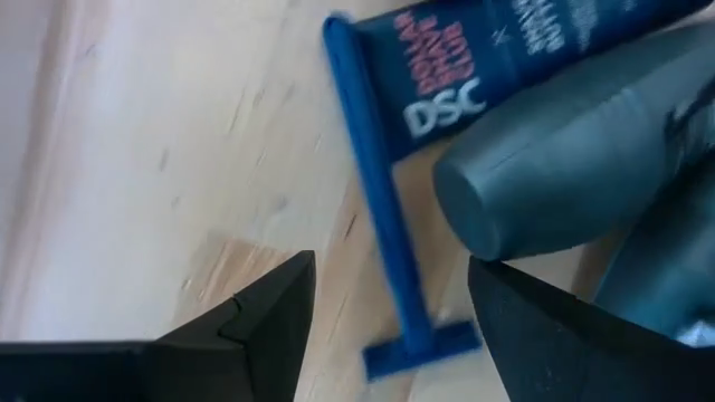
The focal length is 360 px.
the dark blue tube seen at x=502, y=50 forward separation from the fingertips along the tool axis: 0.6 inches
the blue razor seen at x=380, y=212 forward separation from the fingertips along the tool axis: 0.2 inches
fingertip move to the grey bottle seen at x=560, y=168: Right by 1.5 inches, up by 1.3 inches, back by 0.5 inches
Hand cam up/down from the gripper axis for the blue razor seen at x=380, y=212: Up
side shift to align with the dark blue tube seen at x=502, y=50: Right by 1.2 inches
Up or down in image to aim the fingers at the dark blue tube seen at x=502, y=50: Up
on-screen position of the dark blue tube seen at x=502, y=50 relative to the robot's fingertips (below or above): Above
